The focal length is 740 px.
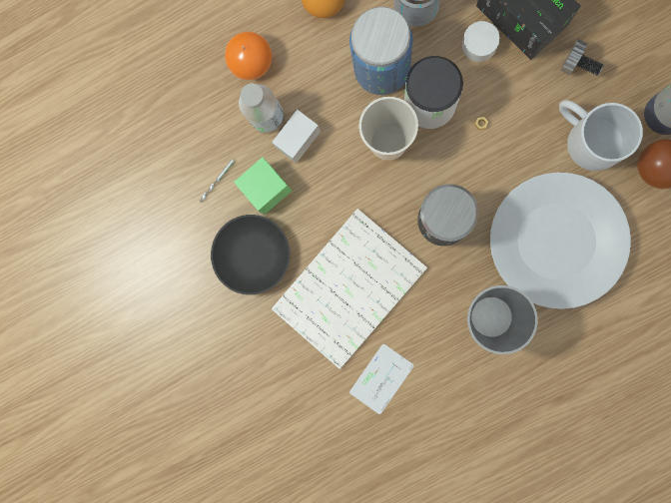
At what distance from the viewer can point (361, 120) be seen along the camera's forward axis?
0.971m

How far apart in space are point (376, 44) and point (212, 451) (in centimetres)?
61.2

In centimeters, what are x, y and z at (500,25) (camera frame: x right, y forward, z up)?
(23.4, 105.5, 32.0)

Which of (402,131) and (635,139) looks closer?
(635,139)

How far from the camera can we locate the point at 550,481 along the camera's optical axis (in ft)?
3.384

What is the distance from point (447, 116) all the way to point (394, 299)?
0.265 meters

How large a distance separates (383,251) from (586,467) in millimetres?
407

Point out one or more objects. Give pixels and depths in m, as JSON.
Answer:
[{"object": "jar", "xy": [381, 50], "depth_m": 0.937}, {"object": "book", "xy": [348, 288], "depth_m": 1.056}, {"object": "block", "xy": [297, 136], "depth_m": 1.041}, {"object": "can", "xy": [447, 215], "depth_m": 0.952}]

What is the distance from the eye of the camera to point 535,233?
3.435 feet

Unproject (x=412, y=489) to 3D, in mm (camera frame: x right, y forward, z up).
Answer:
(109, 1045, -335)

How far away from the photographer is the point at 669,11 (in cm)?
105.3

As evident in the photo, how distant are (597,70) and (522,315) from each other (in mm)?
355

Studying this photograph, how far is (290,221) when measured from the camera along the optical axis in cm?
107.8

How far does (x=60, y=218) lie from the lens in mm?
1104

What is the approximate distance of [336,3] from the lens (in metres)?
1.044

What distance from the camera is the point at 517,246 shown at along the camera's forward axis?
1.047 metres
